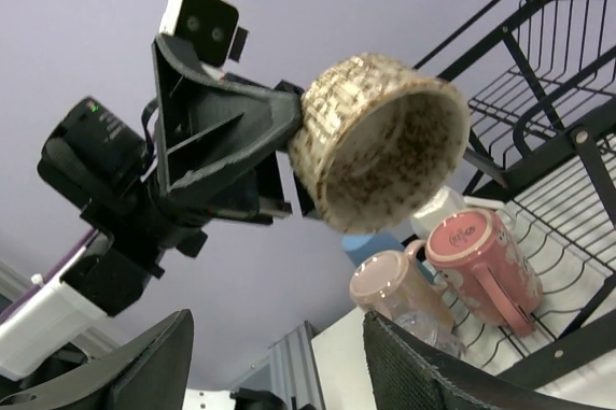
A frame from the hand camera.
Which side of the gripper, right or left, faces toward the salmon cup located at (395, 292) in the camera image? right
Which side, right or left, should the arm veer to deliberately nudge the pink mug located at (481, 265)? right
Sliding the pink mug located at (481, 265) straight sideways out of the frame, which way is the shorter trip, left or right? right
